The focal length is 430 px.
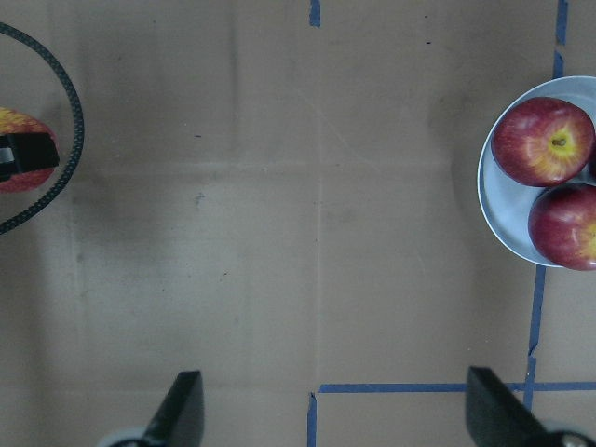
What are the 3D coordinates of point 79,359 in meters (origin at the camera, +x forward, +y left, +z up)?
(0.460, 0.234, -0.145)

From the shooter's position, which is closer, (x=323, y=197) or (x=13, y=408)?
(x=323, y=197)

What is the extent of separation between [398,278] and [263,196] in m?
0.163

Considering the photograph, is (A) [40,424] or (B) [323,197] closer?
(B) [323,197]

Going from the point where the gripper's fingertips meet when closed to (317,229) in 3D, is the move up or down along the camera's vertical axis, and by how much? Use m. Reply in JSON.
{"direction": "up", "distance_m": 0.052}

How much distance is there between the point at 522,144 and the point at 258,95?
0.790 ft

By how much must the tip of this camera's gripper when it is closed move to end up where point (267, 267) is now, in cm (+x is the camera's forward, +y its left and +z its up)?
(28.5, 4.5, 1.2)

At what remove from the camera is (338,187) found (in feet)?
1.420

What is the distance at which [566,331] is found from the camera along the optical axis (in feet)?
1.501

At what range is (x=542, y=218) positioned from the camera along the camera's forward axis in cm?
40.1

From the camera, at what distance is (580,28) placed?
410mm

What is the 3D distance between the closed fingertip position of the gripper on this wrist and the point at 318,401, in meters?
0.336

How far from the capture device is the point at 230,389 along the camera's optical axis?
0.465 m

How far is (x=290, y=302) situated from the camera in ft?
1.479

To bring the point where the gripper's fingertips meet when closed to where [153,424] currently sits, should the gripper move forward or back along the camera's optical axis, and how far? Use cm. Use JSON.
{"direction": "back", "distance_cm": 4.7}

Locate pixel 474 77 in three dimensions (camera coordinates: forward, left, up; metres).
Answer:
(0.417, -0.168, 0.141)

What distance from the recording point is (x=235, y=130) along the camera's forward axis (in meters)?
0.424

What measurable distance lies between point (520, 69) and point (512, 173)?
111 millimetres

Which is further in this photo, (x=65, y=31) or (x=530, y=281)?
(x=530, y=281)

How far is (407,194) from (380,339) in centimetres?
15.5

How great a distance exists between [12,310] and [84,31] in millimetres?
293

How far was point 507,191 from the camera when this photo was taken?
0.428 meters

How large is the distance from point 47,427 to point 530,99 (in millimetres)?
591

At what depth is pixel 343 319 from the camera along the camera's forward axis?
45.4 centimetres

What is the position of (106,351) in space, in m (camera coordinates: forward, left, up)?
(0.458, 0.205, -0.136)
